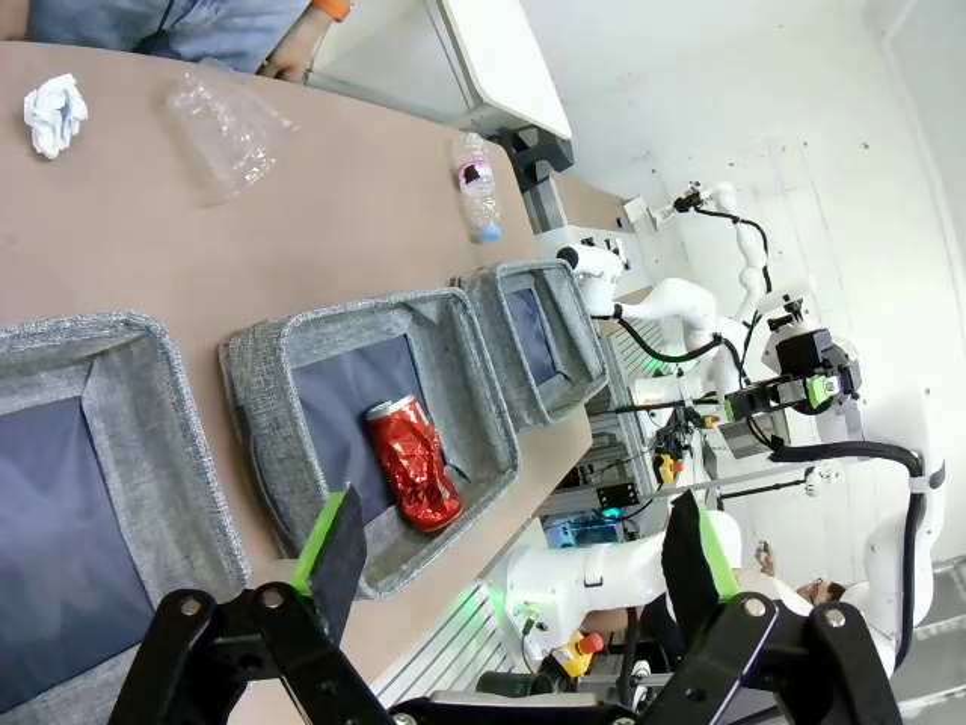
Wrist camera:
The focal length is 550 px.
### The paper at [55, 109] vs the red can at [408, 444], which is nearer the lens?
the paper

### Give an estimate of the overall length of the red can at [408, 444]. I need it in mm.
131mm

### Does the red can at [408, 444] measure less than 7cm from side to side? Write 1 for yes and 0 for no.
1

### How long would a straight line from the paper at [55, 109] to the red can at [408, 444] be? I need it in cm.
41.4cm

